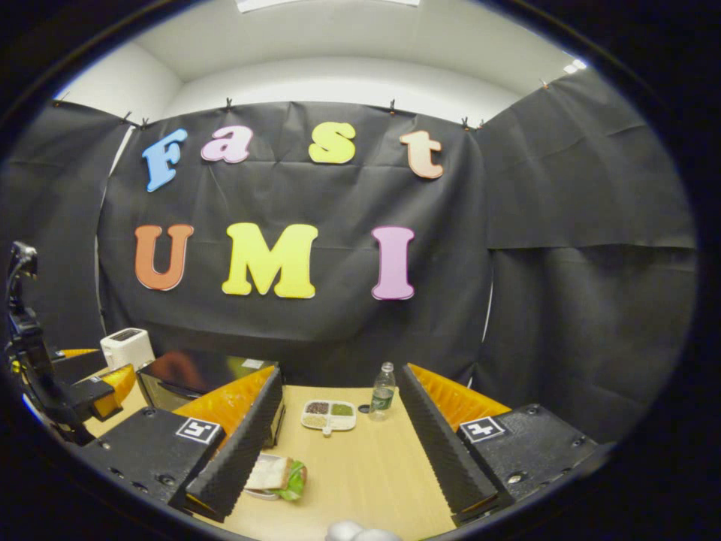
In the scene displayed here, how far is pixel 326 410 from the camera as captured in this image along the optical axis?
602 millimetres

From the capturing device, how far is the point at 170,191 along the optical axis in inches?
29.23

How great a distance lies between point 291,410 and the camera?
594 mm

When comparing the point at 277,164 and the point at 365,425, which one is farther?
the point at 277,164

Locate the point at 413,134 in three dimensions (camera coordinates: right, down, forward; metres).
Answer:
(0.267, -0.725, 0.947)

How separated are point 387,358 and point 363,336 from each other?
0.495ft

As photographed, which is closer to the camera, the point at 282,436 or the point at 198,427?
the point at 198,427

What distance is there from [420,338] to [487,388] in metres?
0.43

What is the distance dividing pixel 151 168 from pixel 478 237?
5.141 ft

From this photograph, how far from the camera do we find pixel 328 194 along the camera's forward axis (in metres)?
0.89

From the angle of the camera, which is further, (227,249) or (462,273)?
(462,273)

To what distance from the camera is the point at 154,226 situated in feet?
2.40

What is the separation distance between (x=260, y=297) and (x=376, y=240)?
49.8 cm

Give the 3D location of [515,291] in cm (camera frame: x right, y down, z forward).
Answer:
(62.1, 8.8, 81.2)

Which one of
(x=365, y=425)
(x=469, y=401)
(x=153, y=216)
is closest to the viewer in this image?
(x=469, y=401)

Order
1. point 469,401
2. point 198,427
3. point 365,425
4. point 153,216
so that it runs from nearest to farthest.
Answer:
point 198,427 < point 469,401 < point 365,425 < point 153,216

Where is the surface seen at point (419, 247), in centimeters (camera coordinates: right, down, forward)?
(23.2, -10.1, 92.3)

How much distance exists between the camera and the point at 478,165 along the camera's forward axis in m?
0.98

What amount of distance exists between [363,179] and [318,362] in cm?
83.5

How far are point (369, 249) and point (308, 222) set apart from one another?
257mm

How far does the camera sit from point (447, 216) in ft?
3.15

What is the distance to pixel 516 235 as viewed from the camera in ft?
2.67

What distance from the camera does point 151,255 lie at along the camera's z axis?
730mm
